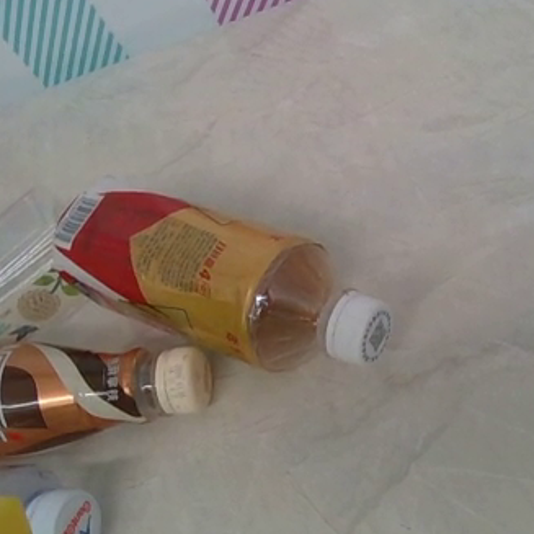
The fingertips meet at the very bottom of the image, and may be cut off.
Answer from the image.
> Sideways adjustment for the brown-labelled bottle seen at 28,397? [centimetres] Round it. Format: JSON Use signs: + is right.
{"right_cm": -15}
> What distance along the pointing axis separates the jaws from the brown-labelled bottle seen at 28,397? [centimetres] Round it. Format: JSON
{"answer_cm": 18}
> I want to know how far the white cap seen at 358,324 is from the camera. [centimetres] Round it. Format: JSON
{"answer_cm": 27}
